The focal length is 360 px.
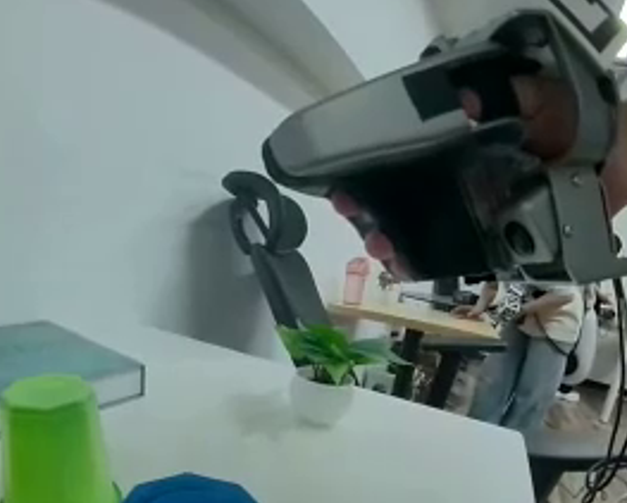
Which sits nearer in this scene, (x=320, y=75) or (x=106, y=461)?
(x=106, y=461)

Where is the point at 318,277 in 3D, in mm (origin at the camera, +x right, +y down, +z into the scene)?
(19, 93, 1350)

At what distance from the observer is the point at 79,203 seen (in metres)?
0.48

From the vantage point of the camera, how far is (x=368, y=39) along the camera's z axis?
1.24 meters

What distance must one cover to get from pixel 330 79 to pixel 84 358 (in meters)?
1.15

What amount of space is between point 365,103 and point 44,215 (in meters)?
0.48

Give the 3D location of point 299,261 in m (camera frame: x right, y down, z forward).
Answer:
(-0.035, 0.023, 0.950)

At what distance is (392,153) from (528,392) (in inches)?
73.80

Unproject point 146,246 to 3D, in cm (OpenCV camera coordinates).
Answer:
(-29.5, -1.9, 61.1)

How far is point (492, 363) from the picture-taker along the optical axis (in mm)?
1719

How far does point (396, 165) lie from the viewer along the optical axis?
16.0 centimetres

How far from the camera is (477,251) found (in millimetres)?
195

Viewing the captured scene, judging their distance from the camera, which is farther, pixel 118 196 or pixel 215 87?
pixel 215 87

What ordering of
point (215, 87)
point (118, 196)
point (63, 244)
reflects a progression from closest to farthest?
point (63, 244)
point (118, 196)
point (215, 87)

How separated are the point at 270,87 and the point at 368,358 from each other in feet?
2.83

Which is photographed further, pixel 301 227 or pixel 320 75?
pixel 320 75

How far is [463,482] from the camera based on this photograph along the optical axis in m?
0.25

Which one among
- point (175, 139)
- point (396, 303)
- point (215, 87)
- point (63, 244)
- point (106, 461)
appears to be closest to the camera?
point (106, 461)

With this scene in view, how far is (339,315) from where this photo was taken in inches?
55.20

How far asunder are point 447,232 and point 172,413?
0.26 metres

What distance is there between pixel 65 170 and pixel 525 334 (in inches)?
72.84

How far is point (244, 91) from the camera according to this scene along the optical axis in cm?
87.1

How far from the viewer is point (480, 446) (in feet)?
1.04
